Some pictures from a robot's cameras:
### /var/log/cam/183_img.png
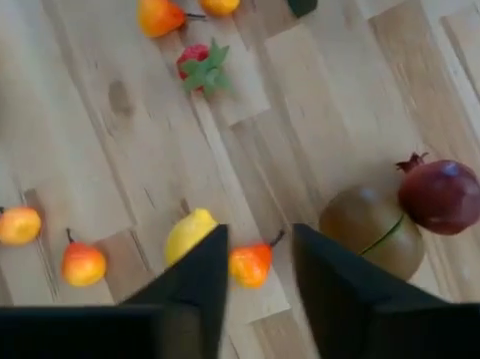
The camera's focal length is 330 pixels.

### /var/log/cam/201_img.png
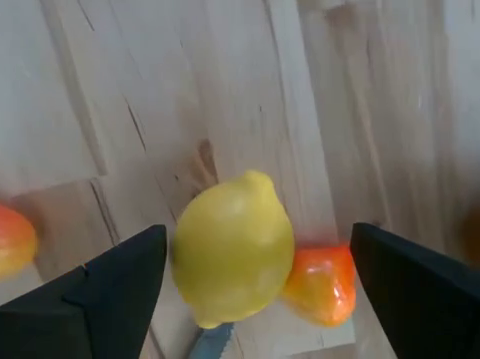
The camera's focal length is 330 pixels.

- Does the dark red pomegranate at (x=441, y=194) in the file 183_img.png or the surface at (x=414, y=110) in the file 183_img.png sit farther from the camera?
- the surface at (x=414, y=110) in the file 183_img.png
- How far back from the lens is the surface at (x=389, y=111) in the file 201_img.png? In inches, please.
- 5.2 inches
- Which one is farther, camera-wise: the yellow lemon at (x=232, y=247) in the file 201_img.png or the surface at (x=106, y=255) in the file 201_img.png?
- the yellow lemon at (x=232, y=247) in the file 201_img.png
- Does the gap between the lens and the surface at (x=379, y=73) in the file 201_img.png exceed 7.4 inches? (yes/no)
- no
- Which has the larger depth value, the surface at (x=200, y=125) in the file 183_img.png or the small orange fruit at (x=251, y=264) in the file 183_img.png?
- the surface at (x=200, y=125) in the file 183_img.png
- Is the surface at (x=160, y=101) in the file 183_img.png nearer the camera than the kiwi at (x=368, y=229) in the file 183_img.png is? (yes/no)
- no
